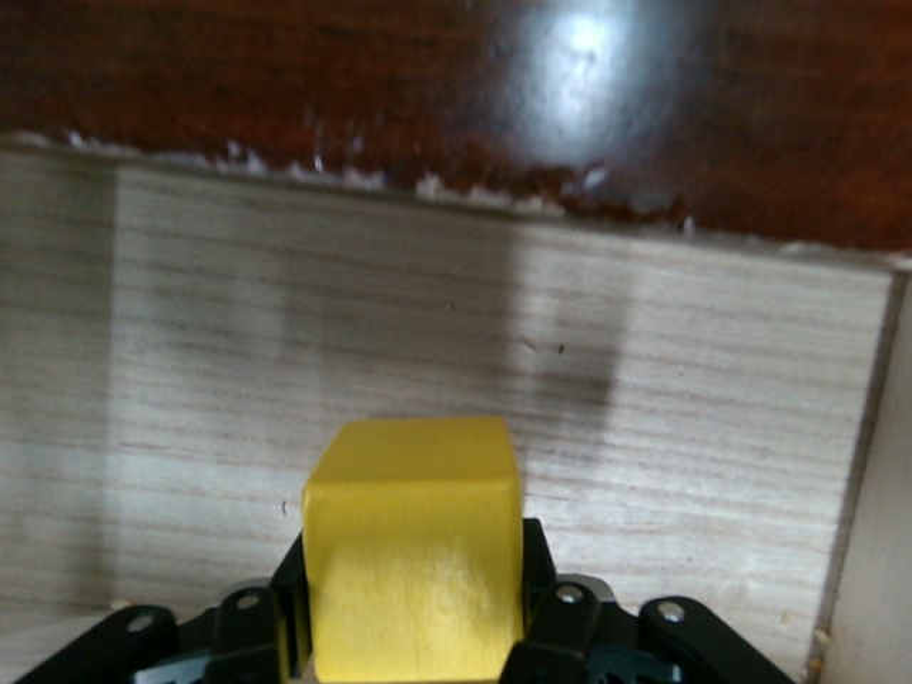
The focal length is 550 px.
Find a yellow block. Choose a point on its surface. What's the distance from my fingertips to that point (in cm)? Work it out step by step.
Where the fingertips would meet: at (423, 544), depth ≈ 16.4 cm
Yellow block: at (413, 506), depth ≈ 12.1 cm
Ahead = object depth - fingertip depth = 12.1 - 16.4 = -4.3 cm
Right of the fingertips ≈ 0.1 cm
Down from the fingertips ≈ -2.4 cm
Distance = sqrt(ahead^2 + right^2 + down^2) = sqrt((-4.3)^2 + 0.1^2 + (-2.4)^2) = 4.9 cm
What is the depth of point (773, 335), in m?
0.167
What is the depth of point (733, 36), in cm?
7.6
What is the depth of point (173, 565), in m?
0.176
